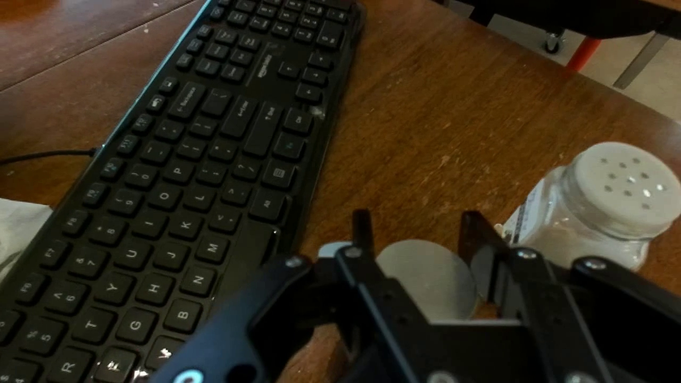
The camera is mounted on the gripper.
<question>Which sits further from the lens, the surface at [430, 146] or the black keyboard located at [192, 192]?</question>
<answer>The surface at [430, 146].</answer>
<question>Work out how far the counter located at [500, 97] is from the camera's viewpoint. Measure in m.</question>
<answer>~0.328m.</answer>
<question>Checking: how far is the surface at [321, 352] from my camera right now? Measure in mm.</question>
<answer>~208mm.</answer>
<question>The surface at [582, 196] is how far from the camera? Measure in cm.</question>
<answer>~14.9cm.</answer>
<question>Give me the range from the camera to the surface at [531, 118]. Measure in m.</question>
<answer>~0.316m.</answer>
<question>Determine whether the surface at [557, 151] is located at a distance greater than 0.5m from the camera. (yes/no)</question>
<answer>No.</answer>
